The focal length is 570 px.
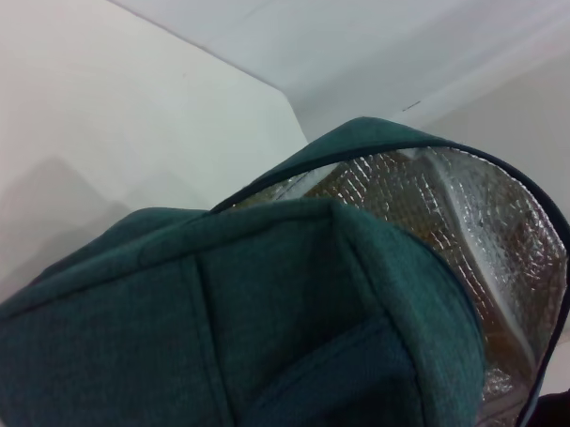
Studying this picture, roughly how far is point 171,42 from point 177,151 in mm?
146

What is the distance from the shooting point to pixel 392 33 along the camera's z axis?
781 millimetres

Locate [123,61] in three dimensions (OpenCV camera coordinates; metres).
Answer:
(-0.122, -0.115, 0.436)

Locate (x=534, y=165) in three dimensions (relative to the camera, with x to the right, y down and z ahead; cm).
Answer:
(56.4, -10.8, 130.8)

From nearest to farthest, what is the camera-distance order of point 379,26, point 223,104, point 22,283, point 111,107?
point 22,283 → point 111,107 → point 223,104 → point 379,26

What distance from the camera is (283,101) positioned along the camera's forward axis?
81.9 cm

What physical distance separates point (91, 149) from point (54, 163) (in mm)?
38

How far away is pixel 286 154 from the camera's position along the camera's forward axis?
718mm

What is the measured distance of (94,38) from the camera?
41.1cm

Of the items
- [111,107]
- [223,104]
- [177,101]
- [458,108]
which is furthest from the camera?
[458,108]

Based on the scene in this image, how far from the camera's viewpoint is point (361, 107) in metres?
1.03

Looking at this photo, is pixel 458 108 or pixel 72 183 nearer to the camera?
pixel 72 183

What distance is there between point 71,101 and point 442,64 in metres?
0.79

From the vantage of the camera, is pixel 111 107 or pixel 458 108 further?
pixel 458 108

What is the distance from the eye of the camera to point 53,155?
312mm

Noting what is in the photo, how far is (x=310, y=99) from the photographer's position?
0.89 metres

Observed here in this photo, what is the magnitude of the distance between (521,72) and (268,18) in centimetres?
84.7

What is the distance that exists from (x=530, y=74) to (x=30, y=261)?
1.24 m

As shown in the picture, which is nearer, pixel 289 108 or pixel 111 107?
pixel 111 107

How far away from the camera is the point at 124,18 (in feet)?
1.55

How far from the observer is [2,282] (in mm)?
243

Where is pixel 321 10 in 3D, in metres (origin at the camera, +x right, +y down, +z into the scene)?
(0.040, -0.223, 0.633)

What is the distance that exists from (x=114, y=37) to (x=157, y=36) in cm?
8.2
